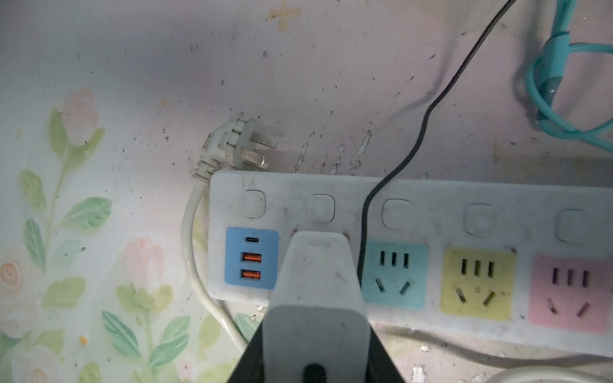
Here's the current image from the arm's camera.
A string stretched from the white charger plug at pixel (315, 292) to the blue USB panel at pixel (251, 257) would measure 2.9 inches.
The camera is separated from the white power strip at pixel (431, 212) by 4.5 inches.
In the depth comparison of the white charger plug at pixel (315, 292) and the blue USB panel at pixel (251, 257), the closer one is the white charger plug.
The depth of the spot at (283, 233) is 5.1 inches.
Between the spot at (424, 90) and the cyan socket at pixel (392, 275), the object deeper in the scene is the spot at (424, 90).
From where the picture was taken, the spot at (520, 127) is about 5.3 inches away.
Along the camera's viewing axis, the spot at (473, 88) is 5.4 inches out.
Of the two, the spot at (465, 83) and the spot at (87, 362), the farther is the spot at (87, 362).
